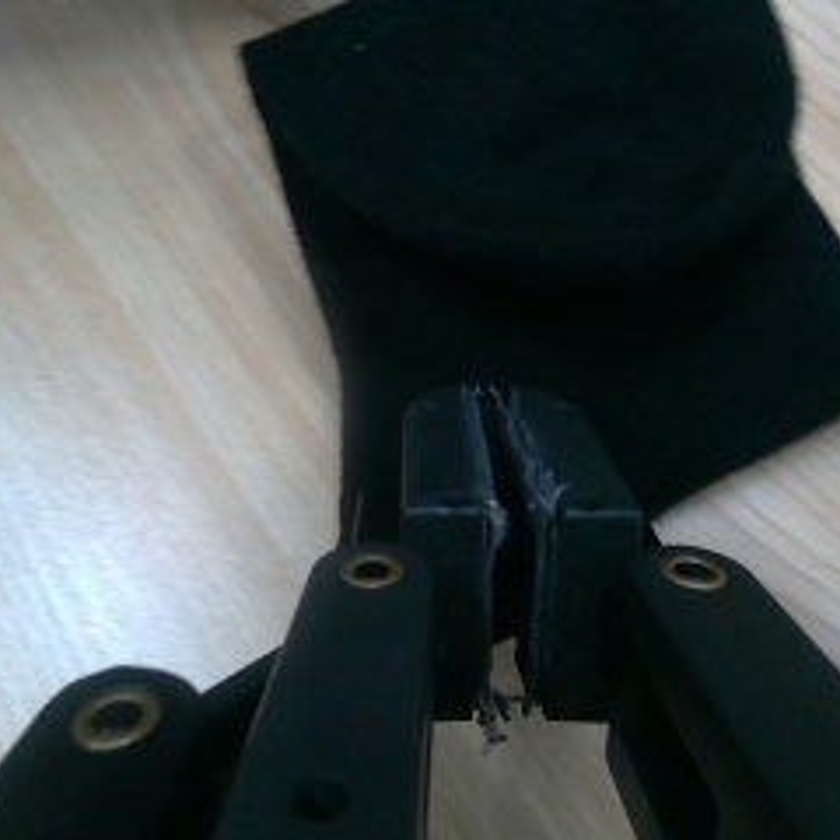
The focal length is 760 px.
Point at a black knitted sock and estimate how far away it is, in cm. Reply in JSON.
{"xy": [568, 243], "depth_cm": 10.2}
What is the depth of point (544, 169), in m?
0.116
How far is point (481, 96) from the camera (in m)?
0.122
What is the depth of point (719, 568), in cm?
7.1
